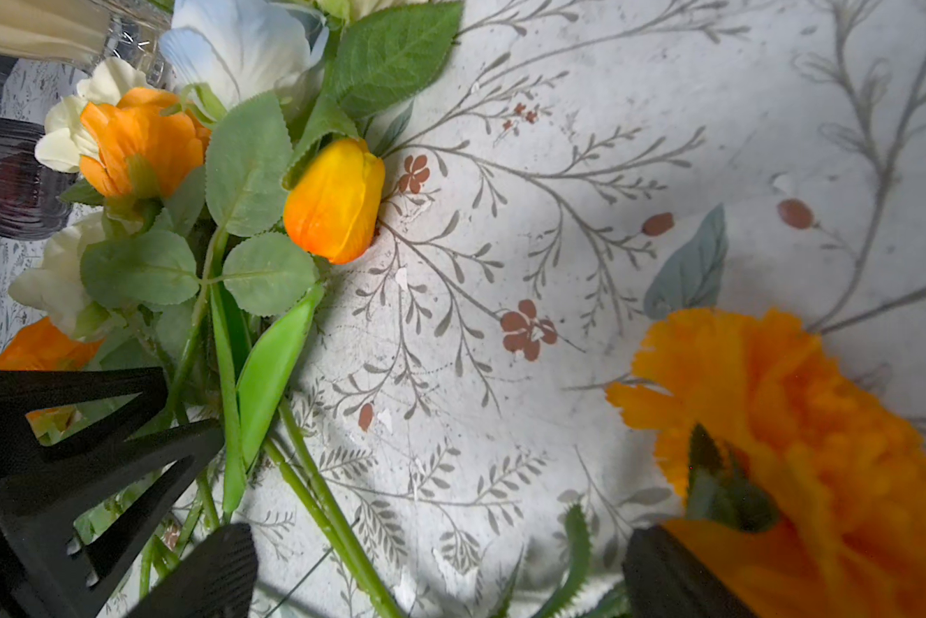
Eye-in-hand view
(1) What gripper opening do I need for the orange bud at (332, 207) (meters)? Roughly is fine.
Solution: The orange bud at (332, 207): about 0.03 meters.
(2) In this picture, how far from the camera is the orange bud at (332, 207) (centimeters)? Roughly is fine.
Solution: Roughly 18 centimeters.
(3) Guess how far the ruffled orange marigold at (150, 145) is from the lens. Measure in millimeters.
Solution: It's 252 millimeters away.
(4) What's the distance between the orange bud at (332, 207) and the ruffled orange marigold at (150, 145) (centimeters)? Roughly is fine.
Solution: approx 14 centimeters
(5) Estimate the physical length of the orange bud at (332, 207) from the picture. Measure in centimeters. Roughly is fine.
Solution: 4 centimeters, roughly.
